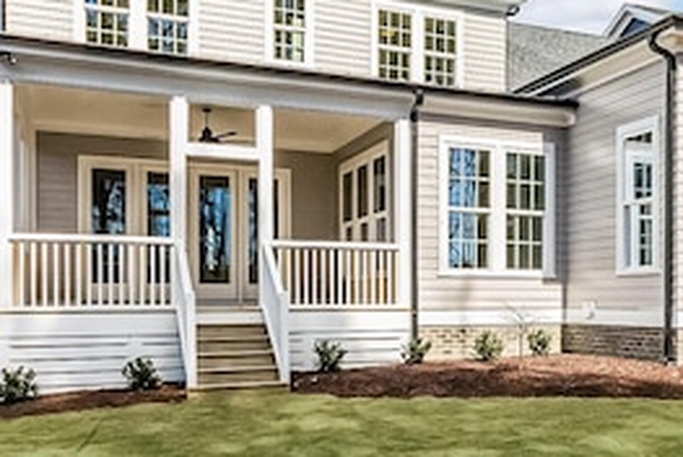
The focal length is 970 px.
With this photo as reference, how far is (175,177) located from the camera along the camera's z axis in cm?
1324

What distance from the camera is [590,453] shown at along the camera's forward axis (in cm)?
834

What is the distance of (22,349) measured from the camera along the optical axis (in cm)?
1294

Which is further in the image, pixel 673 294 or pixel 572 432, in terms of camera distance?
pixel 673 294

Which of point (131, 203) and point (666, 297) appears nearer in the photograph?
point (666, 297)

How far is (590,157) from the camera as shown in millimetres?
14763

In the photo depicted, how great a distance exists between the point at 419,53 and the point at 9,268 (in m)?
7.65

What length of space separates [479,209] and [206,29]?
5.32 m

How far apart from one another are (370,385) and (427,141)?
13.3 ft

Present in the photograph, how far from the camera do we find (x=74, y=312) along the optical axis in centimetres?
1310

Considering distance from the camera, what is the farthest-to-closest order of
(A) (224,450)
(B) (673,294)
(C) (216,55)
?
(C) (216,55) > (B) (673,294) > (A) (224,450)

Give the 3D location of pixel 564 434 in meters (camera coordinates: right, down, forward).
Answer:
(2.08, 1.91, 9.06)

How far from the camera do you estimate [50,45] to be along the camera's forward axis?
40.7 feet

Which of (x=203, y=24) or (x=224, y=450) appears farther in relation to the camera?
(x=203, y=24)

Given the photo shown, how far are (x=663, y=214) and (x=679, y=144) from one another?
3.25 feet

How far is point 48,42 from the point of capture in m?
12.4

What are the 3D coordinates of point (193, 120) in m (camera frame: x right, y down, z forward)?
(-2.41, -1.83, 16.70)

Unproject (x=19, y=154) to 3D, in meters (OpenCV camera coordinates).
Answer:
(-5.08, -1.26, 16.74)

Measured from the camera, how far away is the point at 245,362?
1318 cm

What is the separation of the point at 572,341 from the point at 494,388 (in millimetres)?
3786

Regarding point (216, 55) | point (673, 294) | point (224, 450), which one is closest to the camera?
point (224, 450)

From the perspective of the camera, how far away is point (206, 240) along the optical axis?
17474 mm

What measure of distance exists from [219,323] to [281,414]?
129 inches
